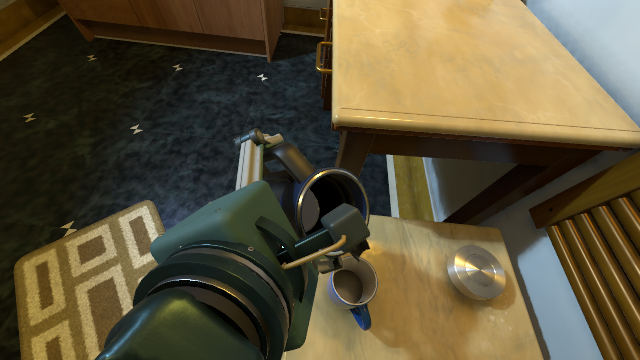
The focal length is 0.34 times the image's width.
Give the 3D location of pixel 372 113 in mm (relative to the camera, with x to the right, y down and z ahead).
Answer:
(79, -100, 357)

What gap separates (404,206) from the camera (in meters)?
1.172

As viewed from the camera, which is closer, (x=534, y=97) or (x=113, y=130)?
(x=534, y=97)

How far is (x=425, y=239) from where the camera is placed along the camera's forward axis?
548 mm

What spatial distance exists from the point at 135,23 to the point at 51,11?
0.984 metres

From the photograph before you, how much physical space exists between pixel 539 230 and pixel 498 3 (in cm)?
57.3

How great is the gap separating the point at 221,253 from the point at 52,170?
1587 millimetres

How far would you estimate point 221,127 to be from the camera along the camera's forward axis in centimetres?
135.7

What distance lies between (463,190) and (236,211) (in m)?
0.899

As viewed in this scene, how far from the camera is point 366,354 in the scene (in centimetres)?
42.6

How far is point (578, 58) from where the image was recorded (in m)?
0.506

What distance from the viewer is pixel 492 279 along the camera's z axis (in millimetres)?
469

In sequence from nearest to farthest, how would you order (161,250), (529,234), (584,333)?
(161,250) < (584,333) < (529,234)

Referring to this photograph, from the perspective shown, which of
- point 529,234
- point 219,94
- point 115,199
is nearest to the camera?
point 529,234

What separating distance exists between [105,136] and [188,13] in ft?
2.928

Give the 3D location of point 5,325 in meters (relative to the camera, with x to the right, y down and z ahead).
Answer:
(-1.076, 0.498, 0.815)

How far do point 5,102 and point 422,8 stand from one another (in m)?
2.154

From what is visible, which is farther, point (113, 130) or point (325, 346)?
point (113, 130)

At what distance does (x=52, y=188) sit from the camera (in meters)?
1.089

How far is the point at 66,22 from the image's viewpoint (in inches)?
70.74

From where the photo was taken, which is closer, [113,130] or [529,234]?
[529,234]

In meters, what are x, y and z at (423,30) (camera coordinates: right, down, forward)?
(0.219, -0.316, 0.505)

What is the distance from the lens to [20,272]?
2.933 feet
